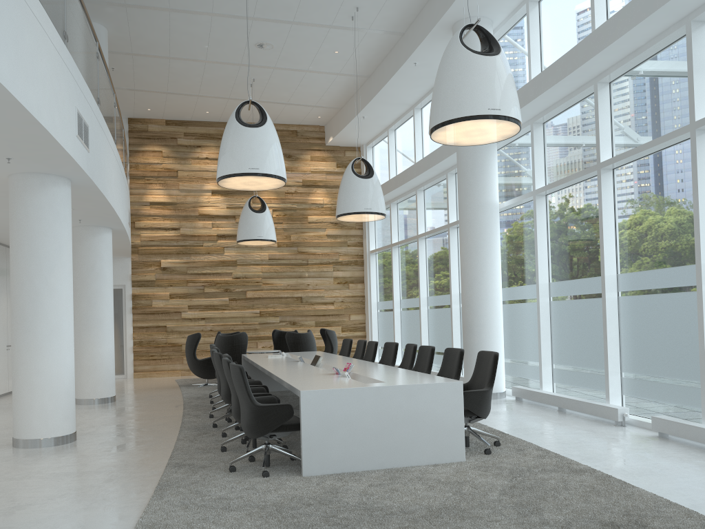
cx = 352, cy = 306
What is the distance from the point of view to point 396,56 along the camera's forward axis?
11962 mm

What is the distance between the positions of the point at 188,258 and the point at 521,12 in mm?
10010

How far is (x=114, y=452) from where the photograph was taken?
645cm

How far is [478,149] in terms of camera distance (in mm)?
9778

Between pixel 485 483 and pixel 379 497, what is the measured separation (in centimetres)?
91

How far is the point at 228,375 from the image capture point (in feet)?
20.1

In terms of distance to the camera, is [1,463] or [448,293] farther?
[448,293]

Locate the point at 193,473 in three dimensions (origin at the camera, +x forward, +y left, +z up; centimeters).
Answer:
(540, 141, -148)

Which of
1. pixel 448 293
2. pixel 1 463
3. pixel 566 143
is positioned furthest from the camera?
pixel 448 293

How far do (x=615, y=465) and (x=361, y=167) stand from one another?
12983 millimetres

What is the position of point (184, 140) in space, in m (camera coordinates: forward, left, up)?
(16.01, 4.42, 4.35)

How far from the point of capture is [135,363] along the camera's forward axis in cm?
1560

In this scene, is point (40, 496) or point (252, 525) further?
point (40, 496)

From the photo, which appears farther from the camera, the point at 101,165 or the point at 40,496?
the point at 101,165

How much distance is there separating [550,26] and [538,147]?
173cm

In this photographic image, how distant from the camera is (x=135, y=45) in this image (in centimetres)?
1167

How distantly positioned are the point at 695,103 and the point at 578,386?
395cm

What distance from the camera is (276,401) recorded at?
19.2ft

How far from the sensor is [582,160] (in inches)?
326

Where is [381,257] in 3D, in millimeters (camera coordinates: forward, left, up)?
(16367, -784, 1309)

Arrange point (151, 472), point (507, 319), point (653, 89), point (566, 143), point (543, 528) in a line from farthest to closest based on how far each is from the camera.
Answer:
point (507, 319) > point (566, 143) > point (653, 89) > point (151, 472) > point (543, 528)

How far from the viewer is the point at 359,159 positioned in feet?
34.8

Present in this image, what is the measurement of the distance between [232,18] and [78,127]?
5.31 meters
